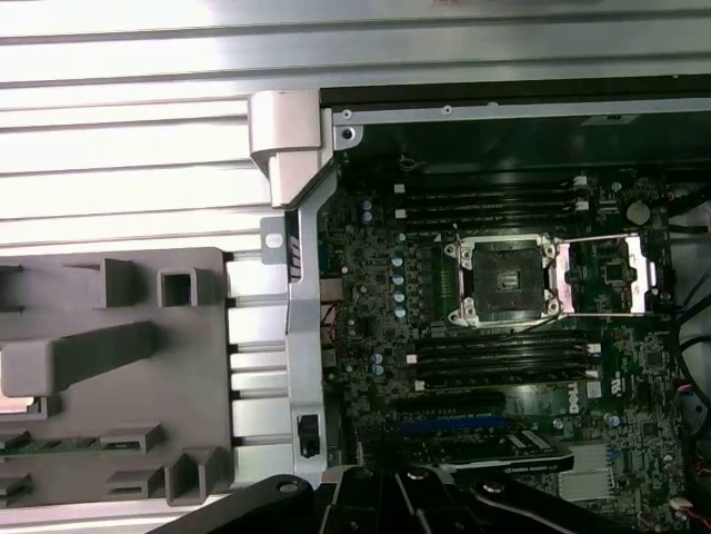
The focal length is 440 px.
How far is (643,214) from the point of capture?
365 millimetres

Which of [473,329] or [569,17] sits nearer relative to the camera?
[473,329]

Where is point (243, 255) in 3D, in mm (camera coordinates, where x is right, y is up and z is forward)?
(-95, 14, 382)

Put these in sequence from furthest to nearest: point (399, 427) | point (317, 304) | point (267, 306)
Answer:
point (267, 306) > point (399, 427) > point (317, 304)

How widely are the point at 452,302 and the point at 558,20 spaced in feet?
0.893

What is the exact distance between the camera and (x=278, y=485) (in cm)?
10.4

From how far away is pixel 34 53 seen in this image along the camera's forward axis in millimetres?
382

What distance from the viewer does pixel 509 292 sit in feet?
1.190

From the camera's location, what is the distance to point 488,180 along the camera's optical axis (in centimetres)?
36.6

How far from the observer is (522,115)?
0.217 m

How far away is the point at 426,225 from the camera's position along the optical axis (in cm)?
36.3

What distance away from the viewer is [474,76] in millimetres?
389

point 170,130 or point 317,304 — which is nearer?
point 317,304

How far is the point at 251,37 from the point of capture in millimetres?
387

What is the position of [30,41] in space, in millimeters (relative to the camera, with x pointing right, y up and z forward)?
(-283, 201, 383)

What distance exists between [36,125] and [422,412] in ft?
1.356

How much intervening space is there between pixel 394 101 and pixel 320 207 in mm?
64

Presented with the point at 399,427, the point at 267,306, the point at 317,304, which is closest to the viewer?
the point at 317,304

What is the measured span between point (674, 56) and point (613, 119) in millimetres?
250

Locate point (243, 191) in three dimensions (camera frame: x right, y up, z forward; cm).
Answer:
(-9.5, 6.9, 38.3)

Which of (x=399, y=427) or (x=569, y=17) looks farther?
(x=569, y=17)

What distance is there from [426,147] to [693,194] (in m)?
0.275

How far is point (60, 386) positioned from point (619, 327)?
1.329ft
